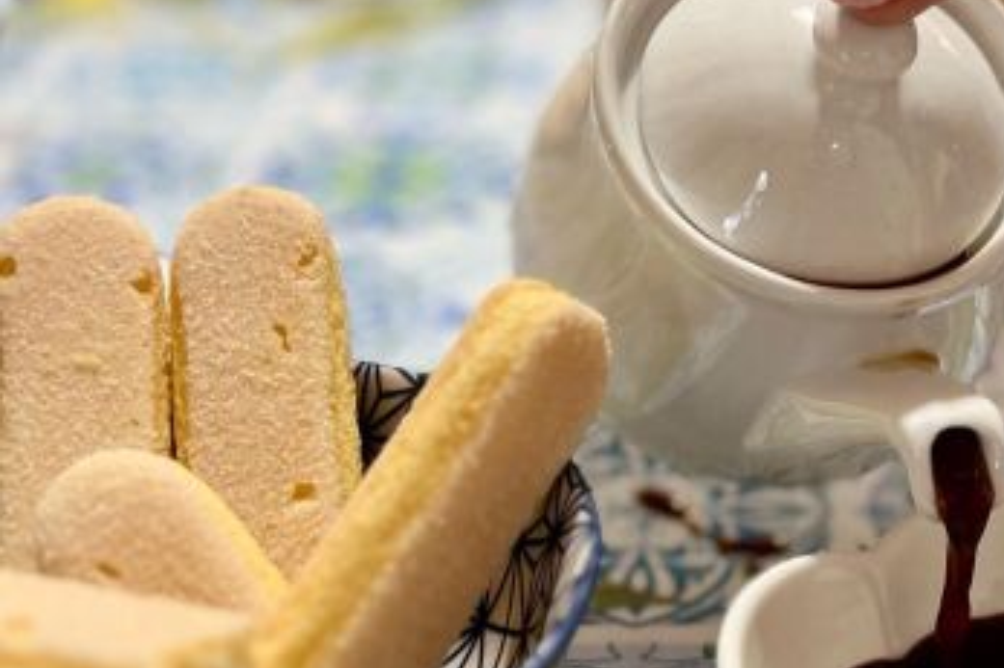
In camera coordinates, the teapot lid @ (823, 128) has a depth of 48.7 cm.
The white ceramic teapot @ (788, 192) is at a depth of 48.7 cm.
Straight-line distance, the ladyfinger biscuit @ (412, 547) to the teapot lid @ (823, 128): 10.9 cm.
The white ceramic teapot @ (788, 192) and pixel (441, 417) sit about 8.1 cm from each other.
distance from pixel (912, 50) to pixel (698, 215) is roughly 4.7 cm
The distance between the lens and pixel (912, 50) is 49.3 cm.
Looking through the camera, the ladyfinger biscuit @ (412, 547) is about 43.0 cm away.
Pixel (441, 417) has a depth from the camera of 44.0 cm.
